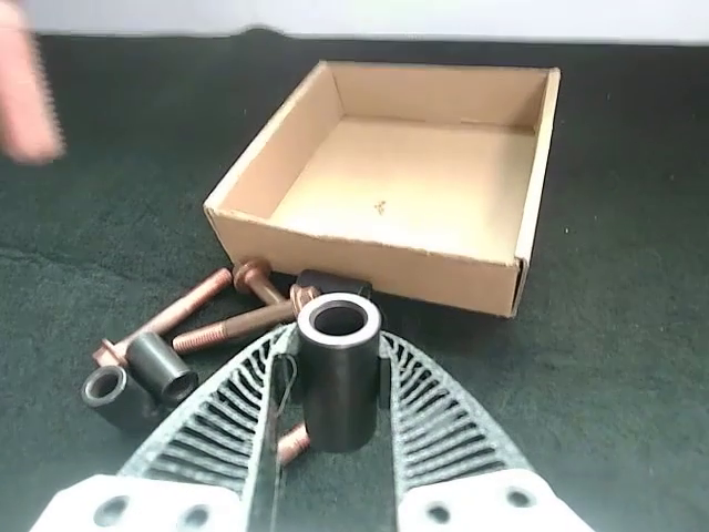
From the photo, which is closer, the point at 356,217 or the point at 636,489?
the point at 636,489

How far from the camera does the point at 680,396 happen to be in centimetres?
20.4

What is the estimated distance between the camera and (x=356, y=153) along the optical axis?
1.110 ft

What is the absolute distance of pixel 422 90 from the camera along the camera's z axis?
344 millimetres

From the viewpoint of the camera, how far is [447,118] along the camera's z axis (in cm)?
34.9

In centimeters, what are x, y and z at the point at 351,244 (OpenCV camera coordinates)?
(0.1, -0.7, 23.4)

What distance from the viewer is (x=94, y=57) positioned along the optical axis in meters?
0.59

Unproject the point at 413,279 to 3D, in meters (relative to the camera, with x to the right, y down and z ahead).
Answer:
(0.030, 0.010, 0.237)

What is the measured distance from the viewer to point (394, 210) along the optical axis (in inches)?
11.60

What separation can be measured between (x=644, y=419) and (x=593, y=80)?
27.0 centimetres

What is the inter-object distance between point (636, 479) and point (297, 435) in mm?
130

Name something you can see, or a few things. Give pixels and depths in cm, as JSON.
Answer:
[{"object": "dark metal sleeve", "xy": [338, 376], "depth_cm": 11.4}, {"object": "box", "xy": [410, 167], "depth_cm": 32.2}]

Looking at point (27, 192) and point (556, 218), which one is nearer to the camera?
point (556, 218)

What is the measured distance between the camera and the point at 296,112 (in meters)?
0.31

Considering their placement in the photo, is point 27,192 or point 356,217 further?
point 27,192

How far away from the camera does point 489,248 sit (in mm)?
262

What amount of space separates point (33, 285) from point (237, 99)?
22.6 cm
